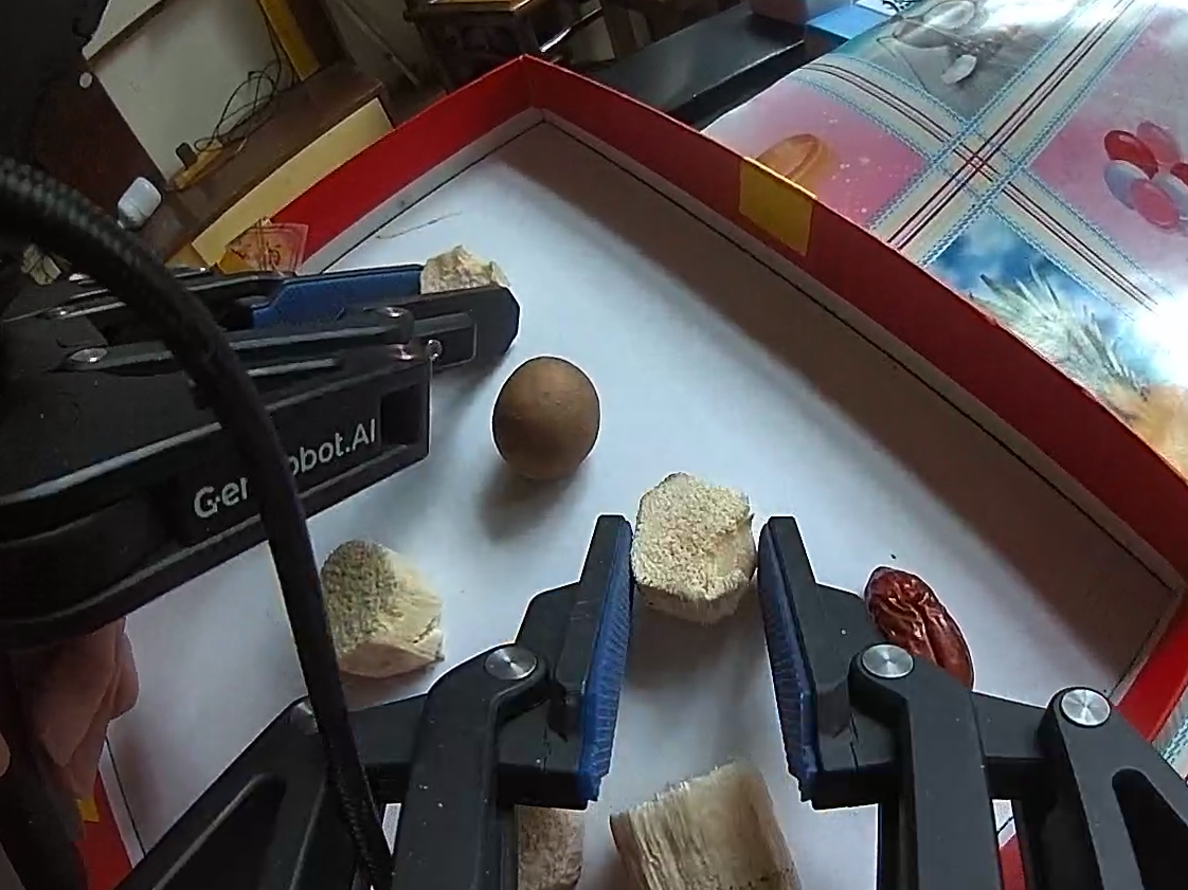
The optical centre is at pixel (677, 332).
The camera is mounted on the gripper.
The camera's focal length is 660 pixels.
<question>Relative to the camera, what is the 3D location of the wrinkled dark red date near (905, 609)? Give three values in mm along the axes x right, y down, z forward.</question>
<answer>[39, 42, 107]</answer>
